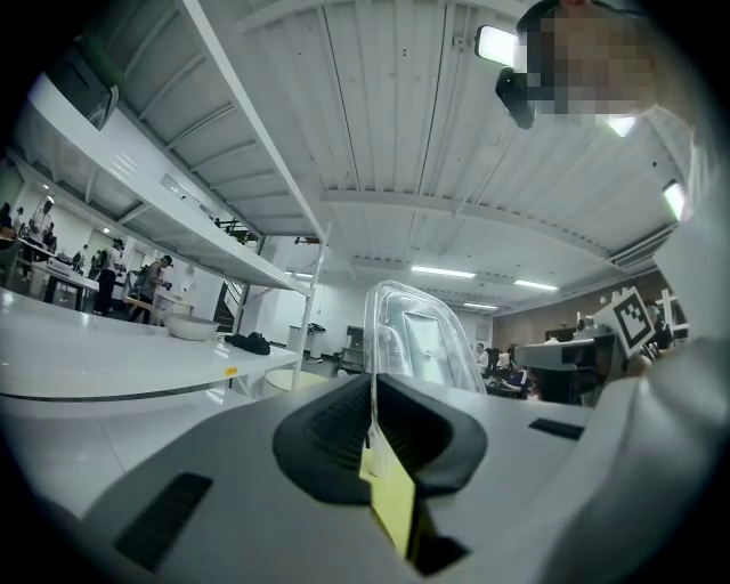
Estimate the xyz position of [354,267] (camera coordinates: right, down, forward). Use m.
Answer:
(-0.315, -0.624, 4.239)

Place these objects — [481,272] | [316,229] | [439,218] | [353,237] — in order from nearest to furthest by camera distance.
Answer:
[316,229] < [439,218] < [353,237] < [481,272]

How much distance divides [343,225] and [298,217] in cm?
194.1

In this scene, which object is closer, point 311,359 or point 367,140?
point 367,140

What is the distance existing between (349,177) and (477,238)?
2204mm

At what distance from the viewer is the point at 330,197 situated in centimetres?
201.3

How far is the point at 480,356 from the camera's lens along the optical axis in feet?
12.889

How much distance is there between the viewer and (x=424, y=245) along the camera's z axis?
3.079 metres

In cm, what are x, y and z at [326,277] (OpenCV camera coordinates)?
(-122.8, -45.3, 518.8)

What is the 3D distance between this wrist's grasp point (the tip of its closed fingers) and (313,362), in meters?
4.547

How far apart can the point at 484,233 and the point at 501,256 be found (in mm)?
915

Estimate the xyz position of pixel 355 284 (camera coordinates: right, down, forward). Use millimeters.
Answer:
(-342, -235, 5088)

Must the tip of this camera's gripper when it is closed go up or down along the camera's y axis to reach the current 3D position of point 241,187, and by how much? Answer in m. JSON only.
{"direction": "up", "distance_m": 0.640}

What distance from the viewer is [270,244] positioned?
133.1 cm

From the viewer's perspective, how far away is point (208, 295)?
8.425 feet

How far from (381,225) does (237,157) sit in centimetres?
235.0

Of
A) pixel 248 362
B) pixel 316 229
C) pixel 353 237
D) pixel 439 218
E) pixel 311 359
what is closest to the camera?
pixel 248 362

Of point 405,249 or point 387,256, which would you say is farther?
point 387,256

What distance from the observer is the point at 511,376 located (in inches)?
81.24

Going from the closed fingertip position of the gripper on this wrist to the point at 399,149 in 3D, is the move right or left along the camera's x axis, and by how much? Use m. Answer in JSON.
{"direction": "right", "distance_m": 0.312}

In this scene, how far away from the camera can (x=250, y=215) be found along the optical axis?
39.79 inches

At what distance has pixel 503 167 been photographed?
4.006ft

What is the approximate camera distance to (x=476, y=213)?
1757mm

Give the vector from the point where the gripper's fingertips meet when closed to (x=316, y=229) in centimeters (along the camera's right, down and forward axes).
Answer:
(-34.1, -47.0, 97.1)

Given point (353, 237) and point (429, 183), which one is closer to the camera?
point (429, 183)

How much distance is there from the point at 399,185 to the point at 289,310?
4.670 metres

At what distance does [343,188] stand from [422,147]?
1083 mm
